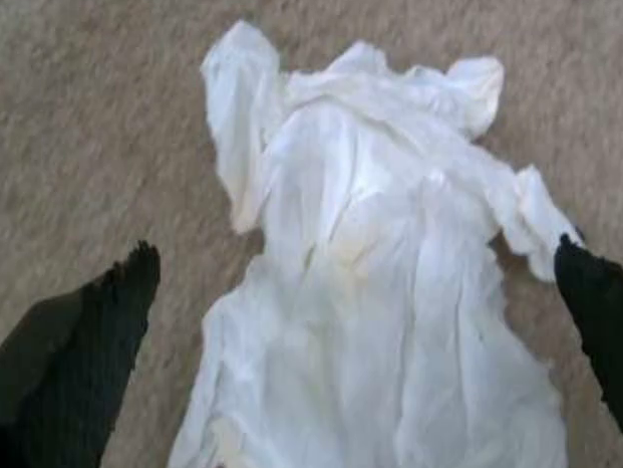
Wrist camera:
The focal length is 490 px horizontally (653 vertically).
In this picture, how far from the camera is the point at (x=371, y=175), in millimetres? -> Approx. 118 millimetres
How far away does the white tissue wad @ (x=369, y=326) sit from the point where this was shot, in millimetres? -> Approx. 112 millimetres
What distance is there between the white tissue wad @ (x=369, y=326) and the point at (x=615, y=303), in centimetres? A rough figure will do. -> Approx. 5 centimetres
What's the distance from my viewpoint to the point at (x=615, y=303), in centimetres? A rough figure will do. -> Approx. 10 centimetres
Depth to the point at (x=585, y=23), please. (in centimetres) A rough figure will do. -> Approx. 15 centimetres
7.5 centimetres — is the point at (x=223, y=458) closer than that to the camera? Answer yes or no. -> No
